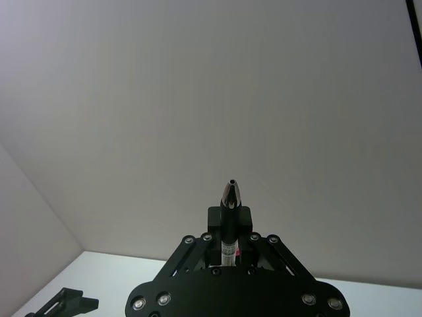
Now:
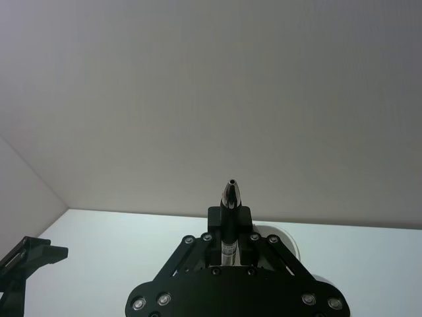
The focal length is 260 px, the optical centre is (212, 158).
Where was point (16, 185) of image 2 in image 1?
[38, 227]
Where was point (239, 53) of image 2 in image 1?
[246, 126]
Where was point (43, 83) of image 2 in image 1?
[75, 139]
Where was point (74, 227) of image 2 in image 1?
[88, 270]
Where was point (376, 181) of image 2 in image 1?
[372, 238]
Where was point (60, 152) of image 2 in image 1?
[83, 197]
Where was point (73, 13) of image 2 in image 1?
[108, 88]
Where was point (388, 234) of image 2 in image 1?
[390, 290]
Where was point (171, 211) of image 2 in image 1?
hidden
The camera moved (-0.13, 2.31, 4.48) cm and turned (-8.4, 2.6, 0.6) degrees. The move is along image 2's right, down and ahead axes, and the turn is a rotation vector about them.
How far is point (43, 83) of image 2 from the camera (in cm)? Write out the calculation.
Match in image 1: (75, 139)
Lens distortion: small
Without the rotation = (75, 139) rotated by (8.4, -2.6, -0.6) degrees = (56, 101)
Parallax in y = 101 - 83 = 18 px
Pixels from centre = 101 - 158 = -57 px
Depth = (focal length × move down - pixels from centre × move ahead) / parallax = (260 × 2.31 - (-57) × 4.48) / 18 = (600.6 - (-255.36)) / 18 = 855.96 / 18 = 47.6 cm
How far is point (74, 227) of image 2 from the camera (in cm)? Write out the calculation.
Match in image 1: (88, 270)
Lens distortion: small
Without the rotation = (88, 270) rotated by (8.4, -2.6, -0.6) degrees = (81, 230)
Parallax in x = 81 - 74 = 7 px, too small to triangulate
Depth by eye ≈ 72.0 cm
